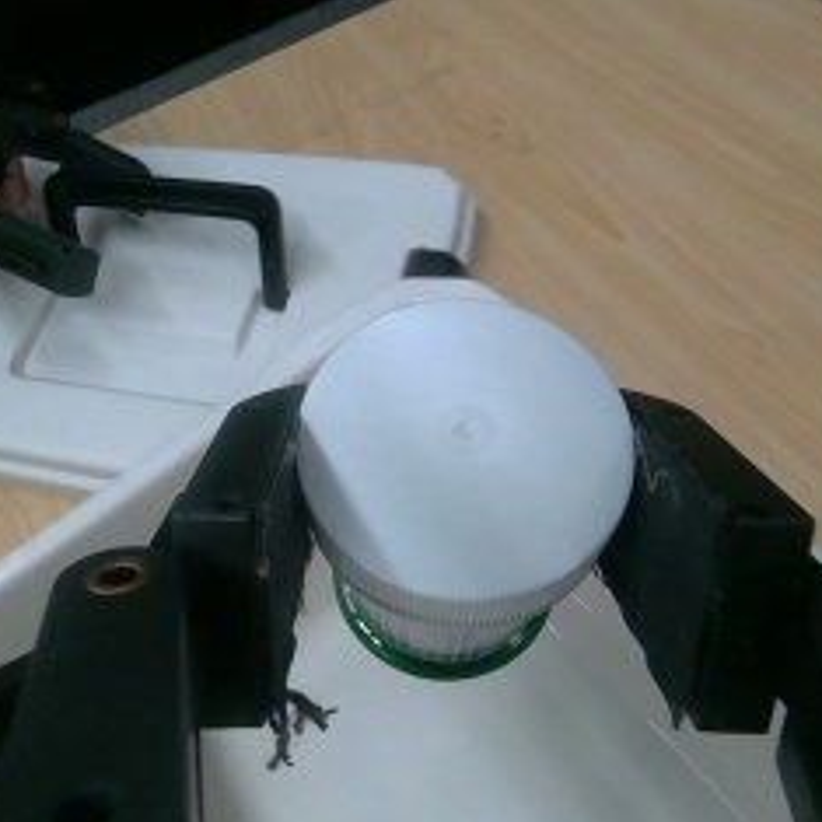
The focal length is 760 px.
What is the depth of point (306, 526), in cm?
9.6
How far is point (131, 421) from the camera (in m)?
0.293
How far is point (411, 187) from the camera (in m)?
0.340
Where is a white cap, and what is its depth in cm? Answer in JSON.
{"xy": [466, 428], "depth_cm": 9.0}
